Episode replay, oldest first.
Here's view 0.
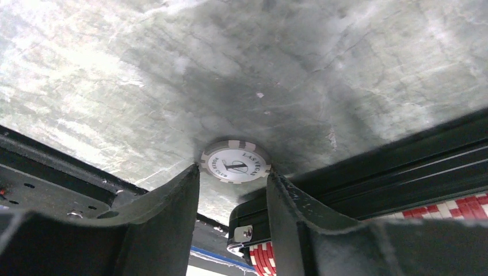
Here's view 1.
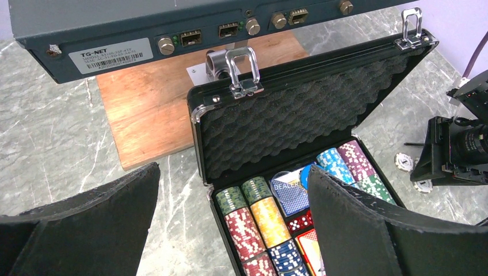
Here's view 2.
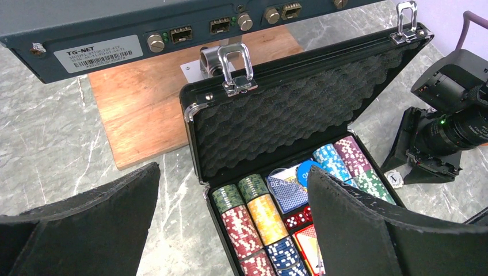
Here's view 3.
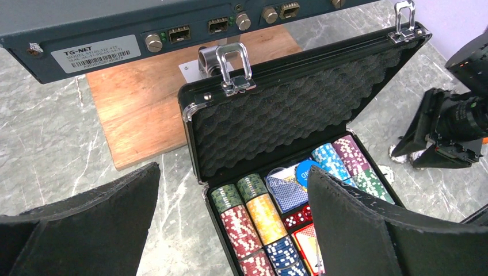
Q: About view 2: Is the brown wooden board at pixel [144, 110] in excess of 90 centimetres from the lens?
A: No
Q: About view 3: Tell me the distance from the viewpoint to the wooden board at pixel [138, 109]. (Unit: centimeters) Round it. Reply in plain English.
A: It's about 46 centimetres away.
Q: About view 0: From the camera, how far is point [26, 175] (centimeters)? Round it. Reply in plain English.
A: About 15 centimetres from the camera.
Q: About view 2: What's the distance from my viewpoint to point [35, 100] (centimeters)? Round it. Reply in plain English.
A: Roughly 45 centimetres from the viewpoint.
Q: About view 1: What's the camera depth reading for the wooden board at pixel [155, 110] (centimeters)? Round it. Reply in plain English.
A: Approximately 47 centimetres.
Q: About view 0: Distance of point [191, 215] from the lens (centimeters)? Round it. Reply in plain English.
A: Approximately 12 centimetres.
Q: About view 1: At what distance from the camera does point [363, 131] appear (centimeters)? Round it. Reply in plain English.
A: It's roughly 51 centimetres from the lens.
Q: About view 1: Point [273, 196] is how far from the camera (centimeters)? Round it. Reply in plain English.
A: It's about 40 centimetres away.
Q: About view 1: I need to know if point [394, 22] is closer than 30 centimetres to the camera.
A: No
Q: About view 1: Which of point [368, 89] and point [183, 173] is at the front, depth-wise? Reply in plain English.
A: Point [368, 89] is in front.
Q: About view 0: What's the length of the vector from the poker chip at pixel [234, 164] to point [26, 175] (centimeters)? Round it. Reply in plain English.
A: That's roughly 13 centimetres.
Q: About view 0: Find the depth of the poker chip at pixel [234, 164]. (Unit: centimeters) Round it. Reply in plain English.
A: Roughly 14 centimetres from the viewpoint.
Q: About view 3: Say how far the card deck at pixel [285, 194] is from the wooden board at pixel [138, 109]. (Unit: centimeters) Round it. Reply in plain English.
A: They're about 30 centimetres apart.
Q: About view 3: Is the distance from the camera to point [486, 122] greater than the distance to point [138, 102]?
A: No
